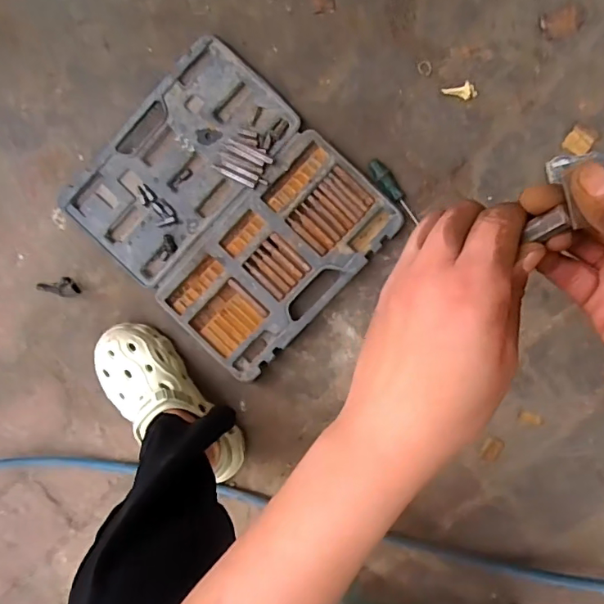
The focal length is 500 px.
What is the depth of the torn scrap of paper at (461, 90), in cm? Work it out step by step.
Edge pixels: (443, 94), (474, 85)
True span ≈ 4.6 cm
Apparent span = √((474 - 443)² + (94 - 85)²) = 32 px
Depth = focal length × true span / apparent span = 500 × 4.6 / 32 = 71.9 cm
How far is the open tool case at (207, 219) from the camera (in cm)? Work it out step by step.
Edge pixels: (131, 117), (327, 304)
True span ≈ 39.7 cm
Apparent span = √((327 - 131)² + (304 - 117)²) = 271 px
Depth = focal length × true span / apparent span = 500 × 39.7 / 271 = 73.2 cm
